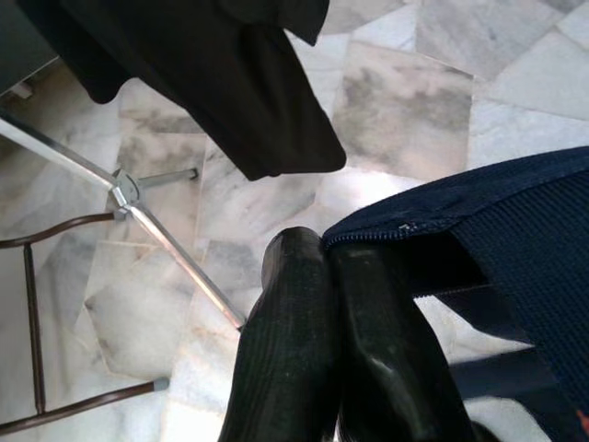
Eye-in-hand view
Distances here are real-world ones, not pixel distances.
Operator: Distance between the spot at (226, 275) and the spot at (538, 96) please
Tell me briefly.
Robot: Roughly 78.7 centimeters in a straight line.
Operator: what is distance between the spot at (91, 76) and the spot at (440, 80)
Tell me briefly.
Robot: Just about 73.0 centimeters.
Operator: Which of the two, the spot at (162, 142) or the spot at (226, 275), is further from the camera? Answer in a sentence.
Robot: The spot at (162, 142) is more distant.
